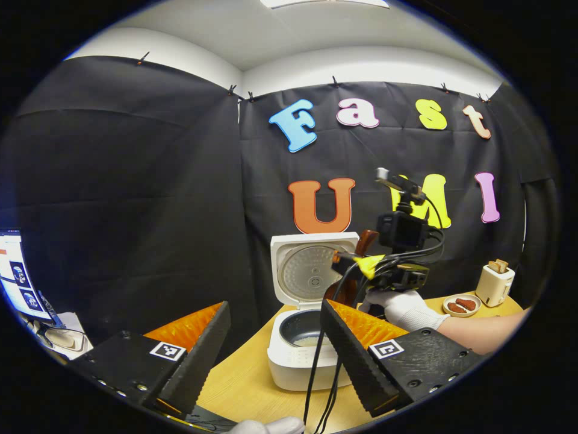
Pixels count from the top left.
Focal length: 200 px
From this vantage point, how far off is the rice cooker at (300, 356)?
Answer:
0.298 m.
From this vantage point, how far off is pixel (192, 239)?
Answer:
0.706 m.
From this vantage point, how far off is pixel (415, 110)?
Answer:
0.690 m.
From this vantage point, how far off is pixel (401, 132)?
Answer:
0.740 m.
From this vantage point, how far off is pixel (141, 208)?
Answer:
0.538 m.
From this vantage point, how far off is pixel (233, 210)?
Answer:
0.884 m.
